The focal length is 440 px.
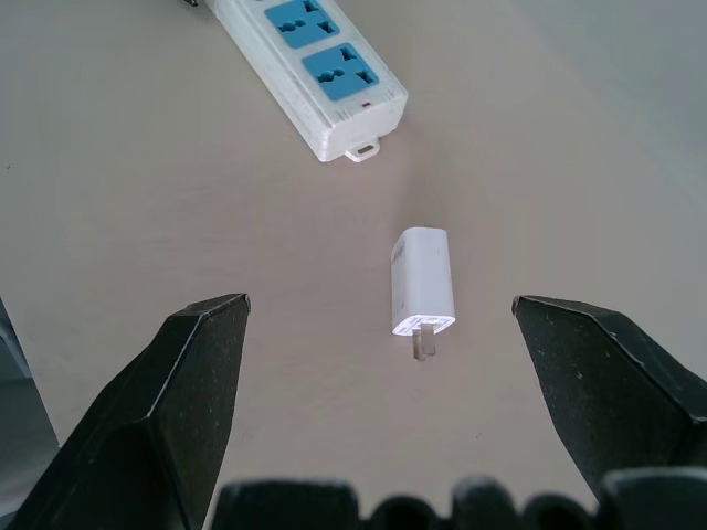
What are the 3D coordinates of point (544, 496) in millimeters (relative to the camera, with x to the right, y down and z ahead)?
(23, 27, 50)

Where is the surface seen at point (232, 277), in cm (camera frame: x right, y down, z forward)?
(-5.9, 0.7, 22.6)

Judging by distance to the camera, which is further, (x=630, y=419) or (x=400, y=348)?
(x=400, y=348)

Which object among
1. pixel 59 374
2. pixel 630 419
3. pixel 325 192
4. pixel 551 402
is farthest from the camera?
pixel 325 192

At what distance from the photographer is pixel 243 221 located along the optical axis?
23.9 centimetres

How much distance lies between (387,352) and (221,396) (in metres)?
0.153

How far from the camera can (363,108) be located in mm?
241

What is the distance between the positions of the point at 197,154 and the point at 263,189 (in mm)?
43

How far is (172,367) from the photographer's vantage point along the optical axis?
64 mm

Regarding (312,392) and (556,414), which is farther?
(312,392)

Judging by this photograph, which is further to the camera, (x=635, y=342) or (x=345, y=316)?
(x=345, y=316)

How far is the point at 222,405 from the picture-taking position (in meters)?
0.083

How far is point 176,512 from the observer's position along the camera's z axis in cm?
6.4

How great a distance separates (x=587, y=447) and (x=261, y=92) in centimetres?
25.8

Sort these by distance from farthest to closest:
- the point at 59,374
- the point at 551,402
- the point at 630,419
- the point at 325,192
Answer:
1. the point at 325,192
2. the point at 59,374
3. the point at 551,402
4. the point at 630,419

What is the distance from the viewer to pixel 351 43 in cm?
25.4

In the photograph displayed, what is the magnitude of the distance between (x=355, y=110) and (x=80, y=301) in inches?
6.70

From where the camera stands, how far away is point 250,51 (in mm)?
263

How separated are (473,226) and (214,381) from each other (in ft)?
0.722

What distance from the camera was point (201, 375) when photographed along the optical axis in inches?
2.85

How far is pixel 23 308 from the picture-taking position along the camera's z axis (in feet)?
0.657

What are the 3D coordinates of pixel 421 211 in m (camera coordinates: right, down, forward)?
(0.045, -0.032, 0.265)

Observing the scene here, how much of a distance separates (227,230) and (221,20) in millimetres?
145
